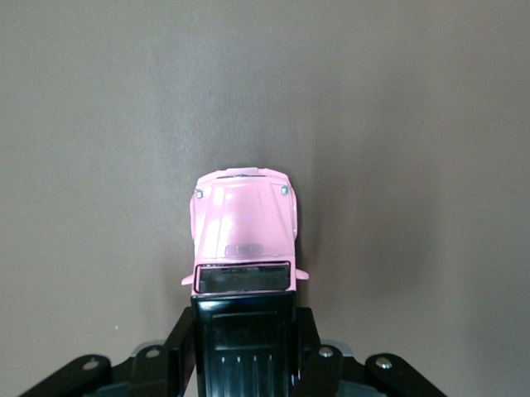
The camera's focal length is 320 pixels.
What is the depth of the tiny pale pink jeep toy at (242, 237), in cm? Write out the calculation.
Real span ≈ 5.7 cm
Edge pixels: (239, 168), (245, 292)
Apparent span = sqrt((245 - 239)^2 + (292 - 168)^2) = 124 px
Distance = focal length * real span / apparent span = 320 * 5.7 / 124 = 14.7 cm
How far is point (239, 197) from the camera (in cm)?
14.6
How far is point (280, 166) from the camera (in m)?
0.172
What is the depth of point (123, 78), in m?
0.167
